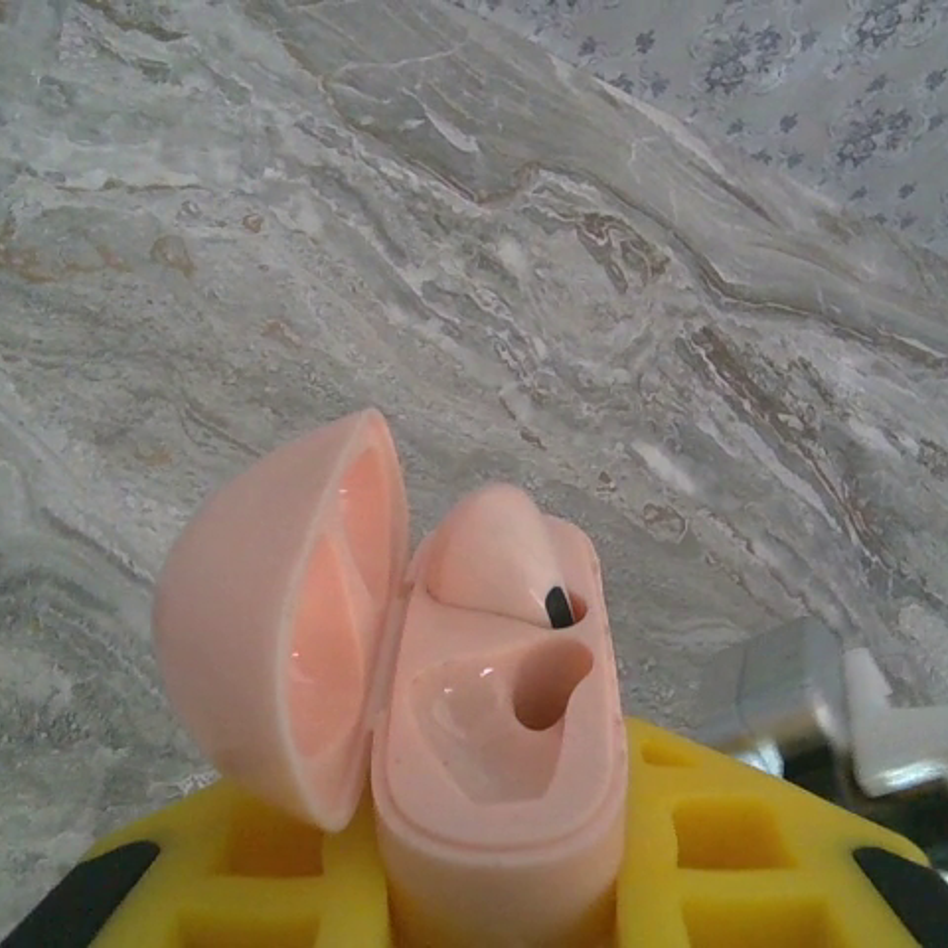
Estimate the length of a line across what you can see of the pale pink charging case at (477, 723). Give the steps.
True size ≈ 4.4 cm
Opposite edges: (225, 485), (621, 859)
Apparent size = √((621 − 225)² + (859 − 485)²) = 545 px
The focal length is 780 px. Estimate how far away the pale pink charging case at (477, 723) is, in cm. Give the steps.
Depth = focal length × true size ÷ apparent size = 780 × 4.4 ÷ 545 = 6.3 cm
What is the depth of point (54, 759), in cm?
17.8
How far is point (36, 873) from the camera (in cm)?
16.7
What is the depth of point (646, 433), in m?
0.32
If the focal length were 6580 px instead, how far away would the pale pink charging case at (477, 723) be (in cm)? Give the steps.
Depth = focal length × true size ÷ apparent size = 6580 × 4.4 ÷ 545 = 53.1 cm
